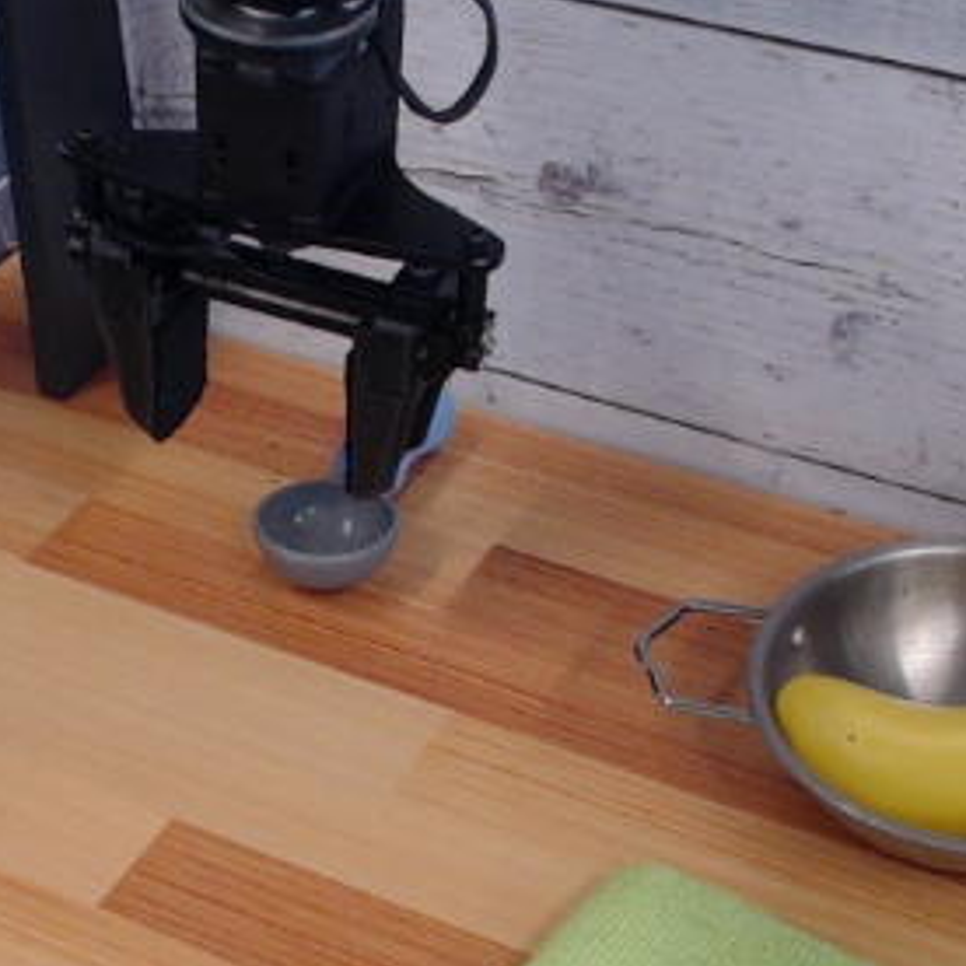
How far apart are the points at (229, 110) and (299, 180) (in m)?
0.020
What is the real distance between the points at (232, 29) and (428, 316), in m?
0.073
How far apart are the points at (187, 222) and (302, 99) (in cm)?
6.4
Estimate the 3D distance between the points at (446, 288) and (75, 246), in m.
0.089
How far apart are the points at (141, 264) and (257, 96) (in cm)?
5.5
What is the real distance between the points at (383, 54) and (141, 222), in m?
0.065
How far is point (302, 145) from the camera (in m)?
0.436
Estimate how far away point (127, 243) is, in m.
0.472
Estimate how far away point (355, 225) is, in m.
0.455
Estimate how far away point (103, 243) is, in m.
0.472
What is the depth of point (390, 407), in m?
0.471
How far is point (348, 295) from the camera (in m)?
0.469
